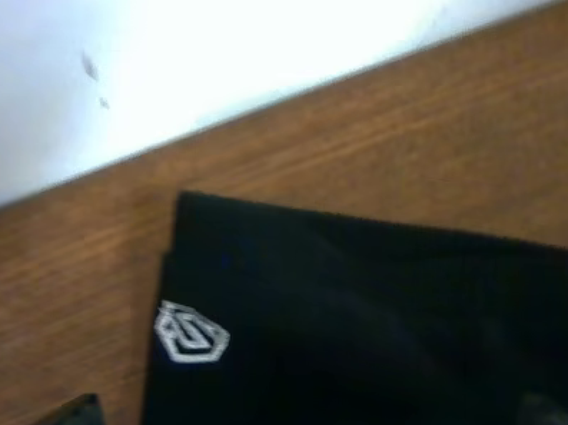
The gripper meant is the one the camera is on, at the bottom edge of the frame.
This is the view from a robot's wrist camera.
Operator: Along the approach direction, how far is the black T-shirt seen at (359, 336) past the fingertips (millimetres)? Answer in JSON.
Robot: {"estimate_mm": 23}
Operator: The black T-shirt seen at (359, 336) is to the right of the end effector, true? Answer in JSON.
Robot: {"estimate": true}
